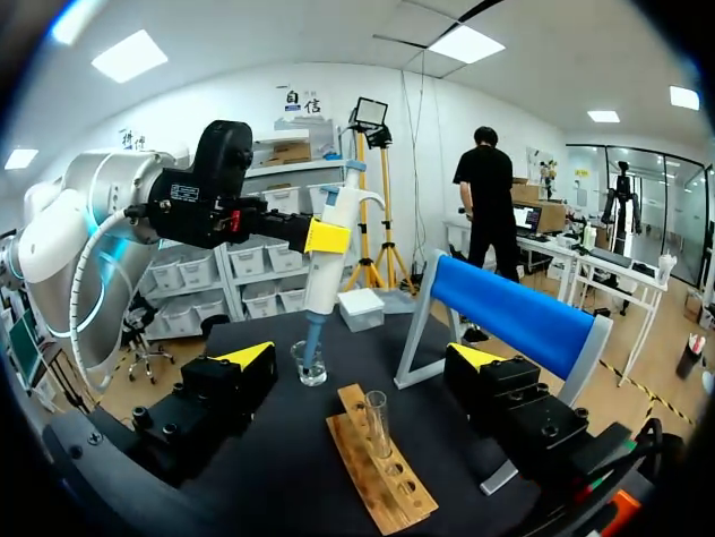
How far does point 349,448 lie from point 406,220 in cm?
254.0

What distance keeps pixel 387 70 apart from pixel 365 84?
0.374 m

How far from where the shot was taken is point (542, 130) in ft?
9.967

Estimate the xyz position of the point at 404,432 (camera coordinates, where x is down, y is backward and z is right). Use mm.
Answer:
(279, -331, 78)

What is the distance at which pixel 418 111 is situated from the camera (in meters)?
2.316

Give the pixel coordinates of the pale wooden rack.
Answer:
(387, 480)

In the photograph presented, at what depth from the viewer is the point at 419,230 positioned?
107.92 inches

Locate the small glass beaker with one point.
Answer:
[313,369]

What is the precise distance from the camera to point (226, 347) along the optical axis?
589mm

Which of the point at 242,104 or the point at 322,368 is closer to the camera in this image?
the point at 322,368

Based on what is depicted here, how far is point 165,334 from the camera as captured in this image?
1.659m

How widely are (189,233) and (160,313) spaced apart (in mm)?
2268

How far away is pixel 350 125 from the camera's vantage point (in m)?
1.539

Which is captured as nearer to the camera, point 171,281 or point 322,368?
point 322,368

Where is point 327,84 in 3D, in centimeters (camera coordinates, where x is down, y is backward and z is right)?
(-192.5, -194.8, -32.7)

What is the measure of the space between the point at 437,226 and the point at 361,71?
2079 millimetres

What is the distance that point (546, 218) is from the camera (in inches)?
93.74

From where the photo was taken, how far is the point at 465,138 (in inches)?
102.86

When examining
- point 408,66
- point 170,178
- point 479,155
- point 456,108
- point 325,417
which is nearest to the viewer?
point 170,178
